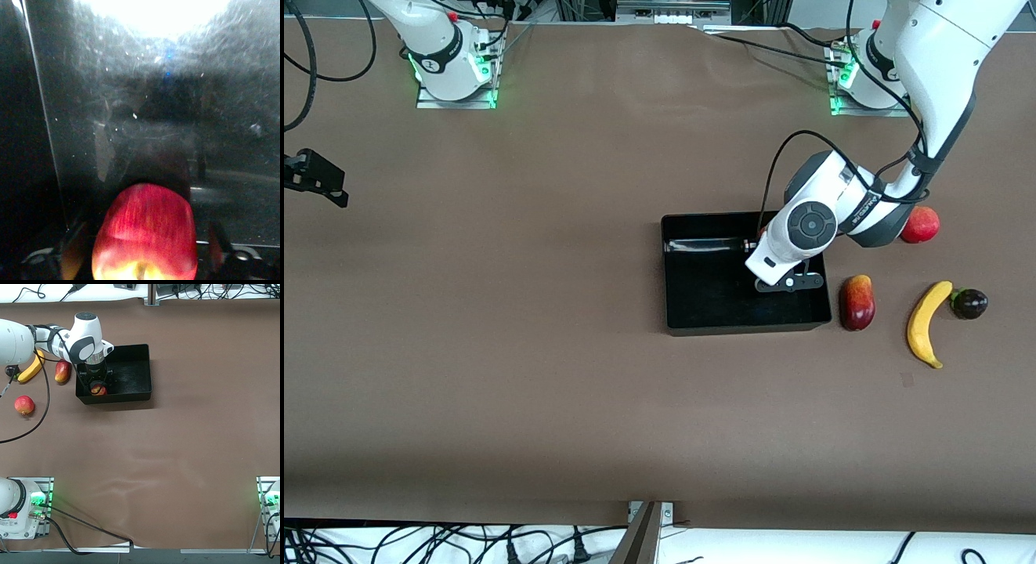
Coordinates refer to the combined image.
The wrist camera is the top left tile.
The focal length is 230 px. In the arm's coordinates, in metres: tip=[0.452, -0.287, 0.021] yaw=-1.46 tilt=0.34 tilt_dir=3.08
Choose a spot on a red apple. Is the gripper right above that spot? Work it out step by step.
Red apple: pixel (144, 231)
Going straight down, the gripper lands at: (148, 228)
Gap right in the picture: about 0.001 m
Gap up in the picture: about 0.019 m
Picture right, in the arm's axes = (cos(yaw), sin(yaw)) = (cos(-1.46), sin(-1.46)) = (0.111, -0.994)
Picture up, in the arm's axes = (-sin(yaw), cos(yaw)) = (0.994, 0.111)
Move = gap right * picture right + gap up * picture up = 0.001 * (0.111, -0.994) + 0.019 * (0.994, 0.111) = (0.019, 0.001) m
Target = tip + move = (0.452, -0.287) + (0.019, 0.001) = (0.471, -0.286) m
Distance to move = sqrt(0.019^2 + 0.001^2) = 0.019 m
Lined up (within 0.02 m)? 0.019 < 0.02, so yes
